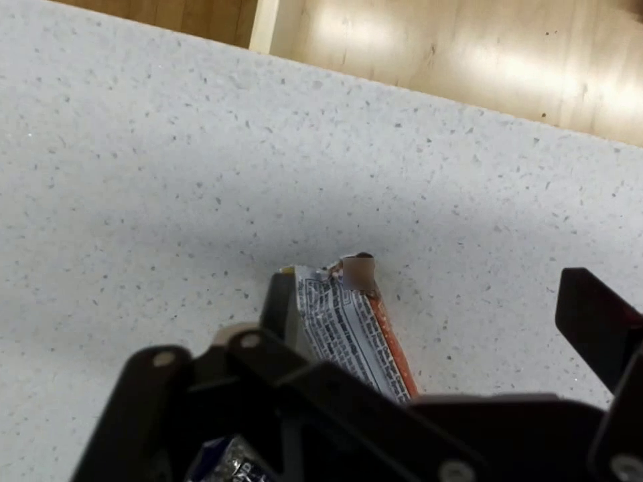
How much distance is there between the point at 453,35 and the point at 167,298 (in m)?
0.277

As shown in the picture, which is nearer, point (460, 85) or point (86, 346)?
point (86, 346)

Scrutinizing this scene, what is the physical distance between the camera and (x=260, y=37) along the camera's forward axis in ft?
0.945

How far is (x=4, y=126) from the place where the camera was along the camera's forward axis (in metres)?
0.247

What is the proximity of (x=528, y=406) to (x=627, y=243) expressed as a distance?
0.614 feet

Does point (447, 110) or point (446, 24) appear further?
point (446, 24)

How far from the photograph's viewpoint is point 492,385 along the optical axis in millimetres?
259

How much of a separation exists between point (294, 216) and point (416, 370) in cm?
10.5

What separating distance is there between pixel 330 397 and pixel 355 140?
0.552 feet

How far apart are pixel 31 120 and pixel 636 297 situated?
0.315 meters

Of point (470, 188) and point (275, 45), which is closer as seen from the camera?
point (470, 188)

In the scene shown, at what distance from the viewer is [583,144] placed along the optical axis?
228mm

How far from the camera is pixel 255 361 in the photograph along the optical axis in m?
0.105

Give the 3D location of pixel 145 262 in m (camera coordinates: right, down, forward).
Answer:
(-0.092, 0.011, 0.258)

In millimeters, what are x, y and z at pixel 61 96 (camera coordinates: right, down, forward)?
(-126, -70, 241)

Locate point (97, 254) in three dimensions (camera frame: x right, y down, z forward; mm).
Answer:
(-117, 7, 259)

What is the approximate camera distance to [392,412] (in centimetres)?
8.1

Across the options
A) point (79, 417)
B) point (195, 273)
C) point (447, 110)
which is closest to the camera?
point (447, 110)

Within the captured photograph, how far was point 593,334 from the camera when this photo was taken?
5.32 inches

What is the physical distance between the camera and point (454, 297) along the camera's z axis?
0.250m

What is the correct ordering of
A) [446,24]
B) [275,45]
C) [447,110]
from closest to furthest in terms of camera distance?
[447,110] → [275,45] → [446,24]

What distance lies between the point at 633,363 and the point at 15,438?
1.050 feet

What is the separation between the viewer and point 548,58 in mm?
360
